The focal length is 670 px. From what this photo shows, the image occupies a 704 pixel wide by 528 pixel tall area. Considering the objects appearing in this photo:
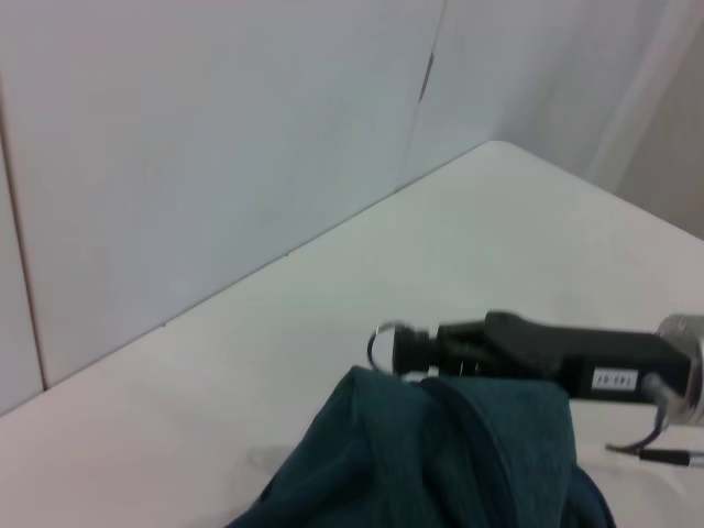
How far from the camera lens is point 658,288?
2.138 ft

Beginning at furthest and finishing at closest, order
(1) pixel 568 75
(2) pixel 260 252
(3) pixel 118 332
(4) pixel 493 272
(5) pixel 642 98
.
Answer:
(5) pixel 642 98, (1) pixel 568 75, (4) pixel 493 272, (2) pixel 260 252, (3) pixel 118 332

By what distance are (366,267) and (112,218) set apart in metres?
0.25

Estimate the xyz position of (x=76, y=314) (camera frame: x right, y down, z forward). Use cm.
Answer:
(-16.6, 2.9, 41.8)

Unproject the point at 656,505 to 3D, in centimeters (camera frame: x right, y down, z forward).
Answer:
(21.2, 16.3, 46.1)

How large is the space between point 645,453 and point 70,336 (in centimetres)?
39.2

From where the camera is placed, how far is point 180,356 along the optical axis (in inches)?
18.79

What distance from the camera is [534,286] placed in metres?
0.62

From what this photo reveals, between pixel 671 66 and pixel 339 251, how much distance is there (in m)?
0.98

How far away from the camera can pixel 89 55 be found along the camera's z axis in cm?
32.2

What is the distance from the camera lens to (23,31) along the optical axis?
29.1 cm

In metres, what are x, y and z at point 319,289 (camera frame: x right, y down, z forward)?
(-0.021, 0.019, 0.558)

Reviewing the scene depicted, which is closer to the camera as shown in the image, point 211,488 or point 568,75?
point 211,488

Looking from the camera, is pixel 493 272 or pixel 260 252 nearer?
pixel 260 252

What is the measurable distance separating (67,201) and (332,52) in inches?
8.12

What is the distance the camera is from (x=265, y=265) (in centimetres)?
56.4

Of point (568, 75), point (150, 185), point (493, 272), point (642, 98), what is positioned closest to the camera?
point (150, 185)

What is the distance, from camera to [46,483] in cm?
39.0

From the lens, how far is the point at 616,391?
0.37 meters

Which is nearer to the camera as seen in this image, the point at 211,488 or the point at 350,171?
the point at 211,488

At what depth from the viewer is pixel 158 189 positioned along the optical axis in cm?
41.1

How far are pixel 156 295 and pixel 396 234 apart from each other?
249 millimetres

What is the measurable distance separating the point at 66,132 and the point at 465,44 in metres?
0.39
